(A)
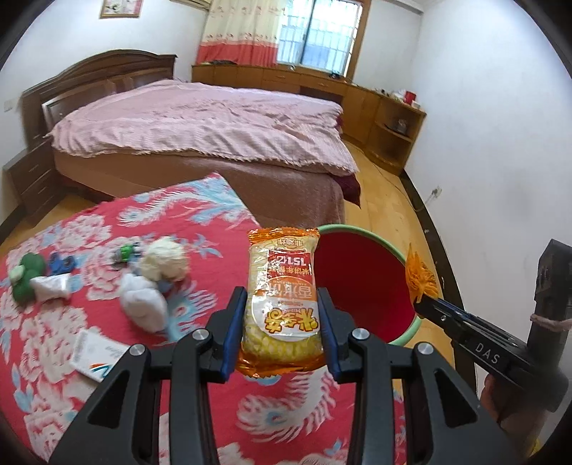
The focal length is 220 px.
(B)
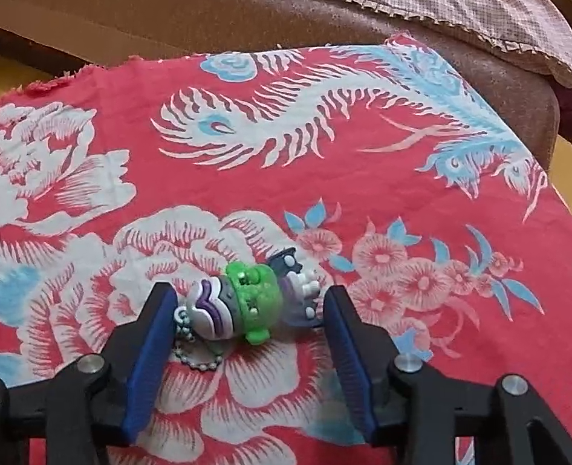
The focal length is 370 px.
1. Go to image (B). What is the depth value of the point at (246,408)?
11.1 centimeters.
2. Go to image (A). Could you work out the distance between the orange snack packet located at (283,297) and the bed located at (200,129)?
88.2 centimeters.
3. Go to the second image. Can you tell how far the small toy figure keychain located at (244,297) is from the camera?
11.4 centimeters.
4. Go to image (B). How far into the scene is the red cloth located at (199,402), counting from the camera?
11.0 centimeters.
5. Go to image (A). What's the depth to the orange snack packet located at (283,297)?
10.7 centimeters.
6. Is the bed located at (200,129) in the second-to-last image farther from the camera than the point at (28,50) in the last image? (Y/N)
N.
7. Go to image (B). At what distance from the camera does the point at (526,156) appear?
20.3 centimeters.
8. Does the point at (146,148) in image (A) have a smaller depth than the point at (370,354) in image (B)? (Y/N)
N.
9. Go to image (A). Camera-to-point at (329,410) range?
16.2 centimeters.
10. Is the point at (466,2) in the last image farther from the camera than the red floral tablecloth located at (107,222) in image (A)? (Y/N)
Y.
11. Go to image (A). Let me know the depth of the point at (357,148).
251.9 centimeters.
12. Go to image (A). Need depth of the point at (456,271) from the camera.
95.9 centimeters.
